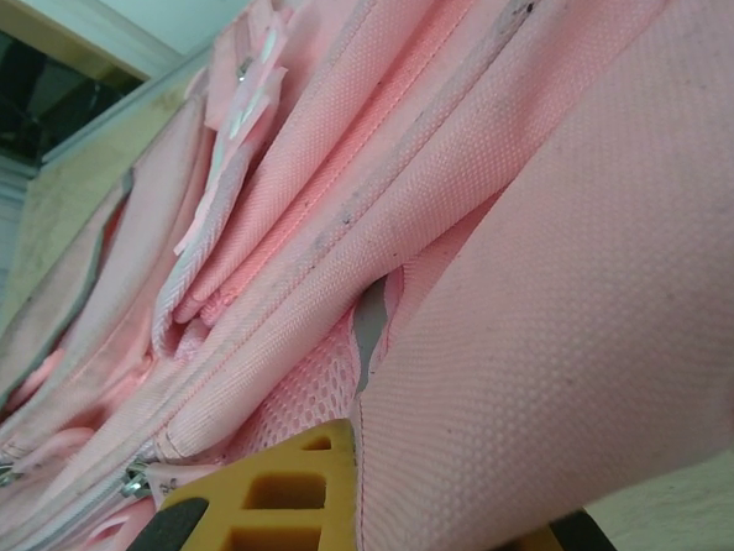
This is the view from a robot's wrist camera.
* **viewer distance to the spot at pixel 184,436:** 156 mm.
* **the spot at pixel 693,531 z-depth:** 164 mm.
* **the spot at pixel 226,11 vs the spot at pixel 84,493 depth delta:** 313 mm.
